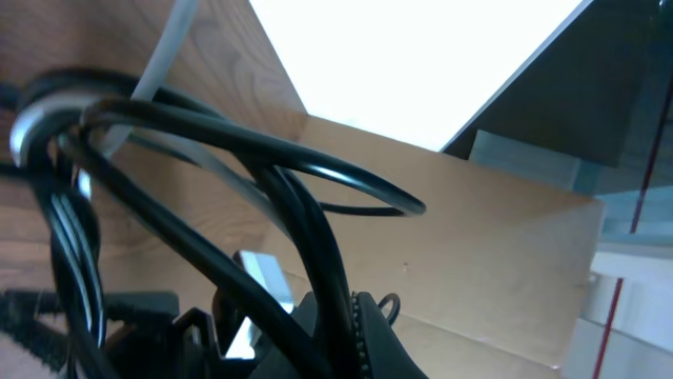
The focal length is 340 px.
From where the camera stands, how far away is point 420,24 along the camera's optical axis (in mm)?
390

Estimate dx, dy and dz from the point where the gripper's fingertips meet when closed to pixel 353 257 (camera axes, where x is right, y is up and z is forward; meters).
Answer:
(0.039, -0.138, 0.780)

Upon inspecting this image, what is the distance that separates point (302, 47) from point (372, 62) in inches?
4.67

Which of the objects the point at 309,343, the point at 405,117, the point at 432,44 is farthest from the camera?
the point at 405,117

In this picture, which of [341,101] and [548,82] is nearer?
[341,101]

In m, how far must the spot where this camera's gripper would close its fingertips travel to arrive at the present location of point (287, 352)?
0.034

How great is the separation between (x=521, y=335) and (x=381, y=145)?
1.877 ft

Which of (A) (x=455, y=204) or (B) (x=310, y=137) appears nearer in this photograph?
(A) (x=455, y=204)

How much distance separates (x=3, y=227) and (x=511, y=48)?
1.603 ft

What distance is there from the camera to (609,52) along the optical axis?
0.830 m

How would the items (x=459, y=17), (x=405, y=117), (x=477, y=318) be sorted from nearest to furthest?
(x=459, y=17) → (x=405, y=117) → (x=477, y=318)

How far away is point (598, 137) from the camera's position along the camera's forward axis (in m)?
0.831

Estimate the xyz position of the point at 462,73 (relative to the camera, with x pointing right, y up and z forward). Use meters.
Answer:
(0.168, 0.159, 0.464)

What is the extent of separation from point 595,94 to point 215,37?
2.906 ft

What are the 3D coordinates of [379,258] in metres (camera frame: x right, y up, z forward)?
(0.102, -0.173, 0.869)

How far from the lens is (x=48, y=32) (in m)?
0.225

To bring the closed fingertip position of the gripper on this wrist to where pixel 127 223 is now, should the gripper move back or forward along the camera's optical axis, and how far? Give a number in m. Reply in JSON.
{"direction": "forward", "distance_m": 0.268}

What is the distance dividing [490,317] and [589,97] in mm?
590

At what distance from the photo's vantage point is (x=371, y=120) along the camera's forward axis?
80.4cm

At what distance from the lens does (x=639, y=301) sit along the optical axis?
4.217 feet

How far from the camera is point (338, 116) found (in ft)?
2.793

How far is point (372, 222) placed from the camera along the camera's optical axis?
87.9 centimetres

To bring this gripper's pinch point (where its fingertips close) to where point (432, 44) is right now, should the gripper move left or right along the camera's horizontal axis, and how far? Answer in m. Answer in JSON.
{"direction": "right", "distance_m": 0.117}

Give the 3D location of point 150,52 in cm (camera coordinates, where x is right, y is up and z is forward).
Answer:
(-17.6, 12.9, 31.7)

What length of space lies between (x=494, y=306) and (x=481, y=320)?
47mm

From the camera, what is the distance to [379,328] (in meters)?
0.071
